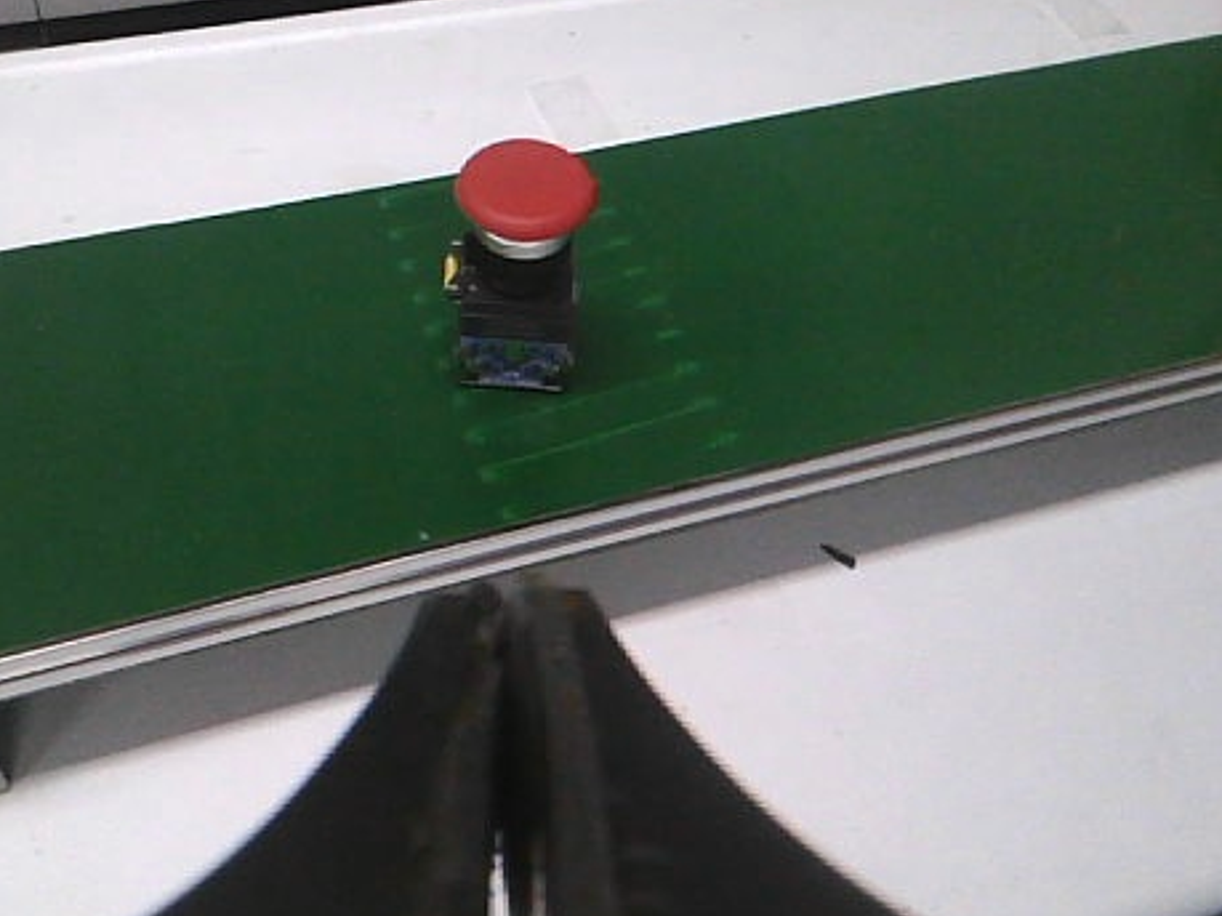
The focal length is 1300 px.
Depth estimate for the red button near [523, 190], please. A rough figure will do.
35cm from the camera.
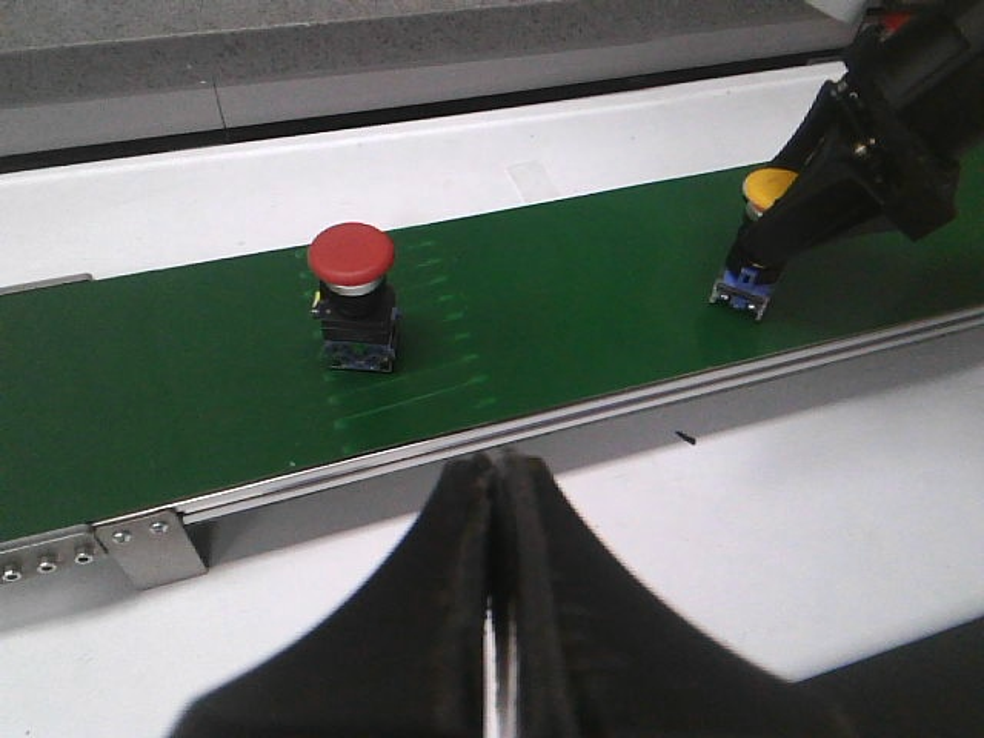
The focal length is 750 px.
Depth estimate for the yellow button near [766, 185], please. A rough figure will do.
37cm from the camera.
